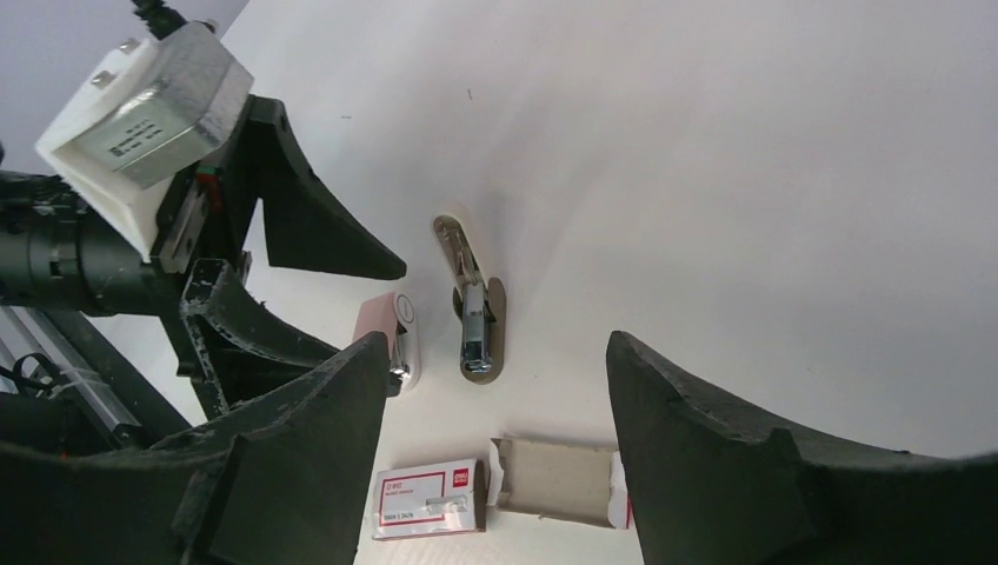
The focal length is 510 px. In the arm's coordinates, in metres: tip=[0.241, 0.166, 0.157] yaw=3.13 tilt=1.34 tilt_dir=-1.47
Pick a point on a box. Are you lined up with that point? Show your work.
Box: pixel (427, 500)
Where the gripper would land if lowered straight down: (614, 420)
Offset right in the image ≈ -0.106 m
Offset up in the image ≈ -0.040 m
Image right, in the arm's axes = (cos(yaw), sin(yaw)) = (cos(3.13), sin(3.13)) = (-1.000, 0.012)
Image up, in the arm's axes = (-sin(yaw), cos(yaw)) = (-0.012, -1.000)
Move = offset right · image right + offset up · image up = -0.106 · (-1.000, 0.012) + (-0.040) · (-0.012, -1.000) = (0.106, 0.039) m
New position = tip + move = (0.241, 0.166) + (0.106, 0.039) = (0.347, 0.205) m
Distance to move = √(0.106² + 0.039²) = 0.113 m
Lined up (within 0.02 m)? 0.113 ≥ 0.02, so no
